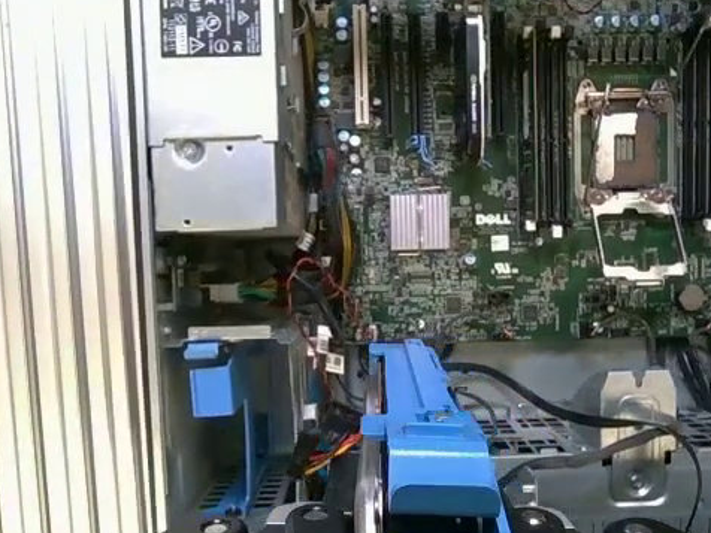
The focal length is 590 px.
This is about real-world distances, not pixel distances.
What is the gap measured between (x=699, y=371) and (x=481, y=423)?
18.5 centimetres

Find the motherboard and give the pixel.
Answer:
[526,203]

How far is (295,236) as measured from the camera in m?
0.440

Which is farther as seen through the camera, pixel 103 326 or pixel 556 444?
pixel 103 326

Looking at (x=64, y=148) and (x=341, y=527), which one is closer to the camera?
(x=341, y=527)

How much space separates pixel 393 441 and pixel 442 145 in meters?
0.366

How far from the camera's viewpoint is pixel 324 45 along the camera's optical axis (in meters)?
0.447

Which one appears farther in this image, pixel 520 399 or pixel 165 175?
pixel 520 399

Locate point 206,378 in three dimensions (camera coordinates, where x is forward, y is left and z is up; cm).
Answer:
(31.2, 7.9, -6.0)

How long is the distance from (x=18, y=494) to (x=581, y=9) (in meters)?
0.584

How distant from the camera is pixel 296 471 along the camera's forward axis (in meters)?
0.277

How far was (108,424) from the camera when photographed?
0.472 metres

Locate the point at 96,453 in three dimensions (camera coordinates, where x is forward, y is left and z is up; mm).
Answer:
(472, 211, -152)

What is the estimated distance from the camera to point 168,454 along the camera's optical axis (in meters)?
0.315

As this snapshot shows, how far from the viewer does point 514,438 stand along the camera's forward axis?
1.314 ft

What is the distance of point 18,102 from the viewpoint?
0.468 m

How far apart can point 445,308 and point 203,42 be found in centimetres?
25.3

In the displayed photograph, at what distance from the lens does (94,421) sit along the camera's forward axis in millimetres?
473
